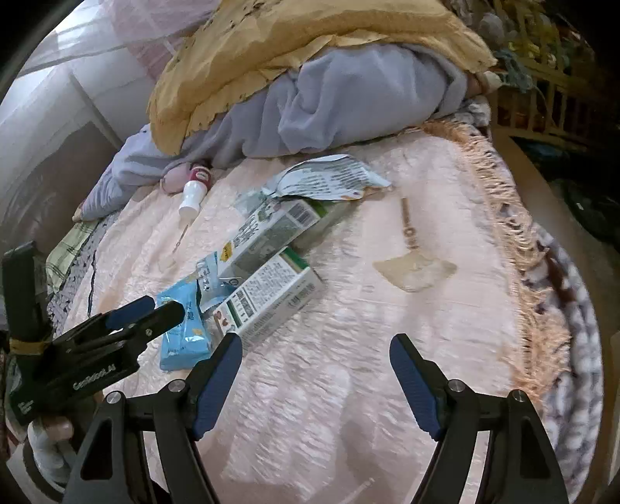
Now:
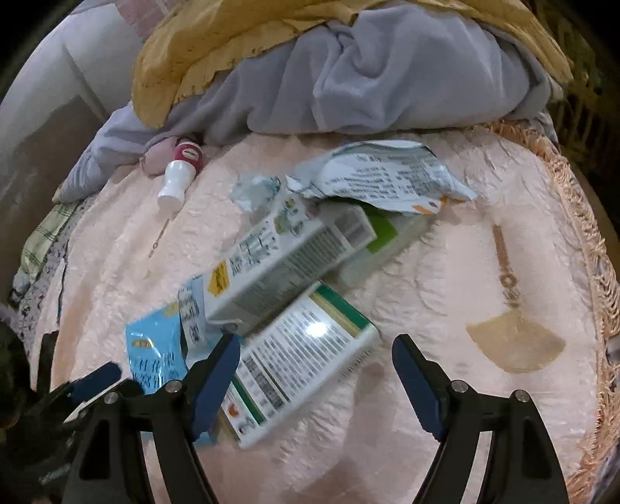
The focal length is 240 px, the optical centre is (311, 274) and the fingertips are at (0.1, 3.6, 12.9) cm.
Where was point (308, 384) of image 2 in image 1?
[269, 301]
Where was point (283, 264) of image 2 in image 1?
[261, 238]
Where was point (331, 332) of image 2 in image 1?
[287, 273]
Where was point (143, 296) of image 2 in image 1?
[169, 278]
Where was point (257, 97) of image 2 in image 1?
[247, 132]
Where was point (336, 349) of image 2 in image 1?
[286, 278]
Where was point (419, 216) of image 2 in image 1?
[343, 200]
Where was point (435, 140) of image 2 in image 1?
[372, 147]
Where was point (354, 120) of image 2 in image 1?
[306, 145]
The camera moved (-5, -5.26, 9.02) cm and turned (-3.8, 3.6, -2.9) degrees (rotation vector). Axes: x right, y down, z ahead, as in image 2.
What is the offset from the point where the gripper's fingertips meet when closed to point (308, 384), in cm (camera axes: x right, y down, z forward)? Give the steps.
Match in image 1: (269, 301)
Lens distortion: too large to triangulate
Estimated depth ≈ 11.2 cm
Right of the camera ≈ -0.2 cm
Down from the camera ≈ 5.5 cm
Offset = (right, down, depth) - fingertips = (-0.2, 5.5, 11.2) - (0.1, 3.6, 12.9) = (-0.3, 1.9, -1.7) cm
Would closing now pinch that exact spot? maybe
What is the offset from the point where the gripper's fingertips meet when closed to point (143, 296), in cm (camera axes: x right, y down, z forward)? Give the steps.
Match in image 1: (169, 278)
Lens distortion: too large to triangulate
Estimated depth ≈ 22.9 cm
Right of the camera ≈ -19.6 cm
Down from the camera ≈ 2.6 cm
Offset = (right, down, depth) - fingertips = (-19.6, 2.6, 22.9) - (0.1, 3.6, 12.9) = (-19.7, -1.0, 10.0) cm
Would closing now pinch that exact spot? no
